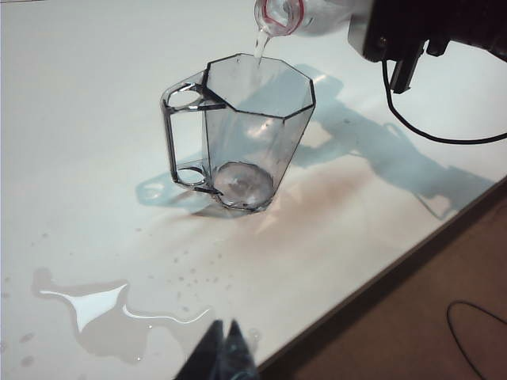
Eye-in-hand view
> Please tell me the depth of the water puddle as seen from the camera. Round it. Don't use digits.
twenty-three centimetres
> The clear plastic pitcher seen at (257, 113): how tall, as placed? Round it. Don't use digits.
ten centimetres
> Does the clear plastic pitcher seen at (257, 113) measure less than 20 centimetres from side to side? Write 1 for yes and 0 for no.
1
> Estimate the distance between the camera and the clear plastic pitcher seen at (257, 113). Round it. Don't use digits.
twenty-three centimetres
